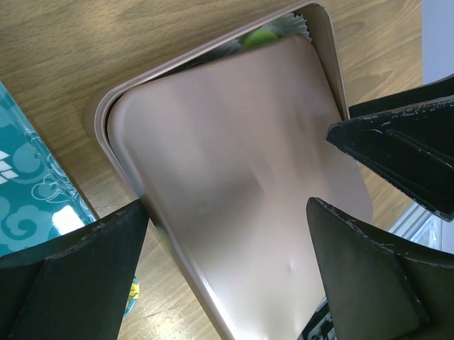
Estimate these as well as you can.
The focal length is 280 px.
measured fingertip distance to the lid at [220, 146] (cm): 3
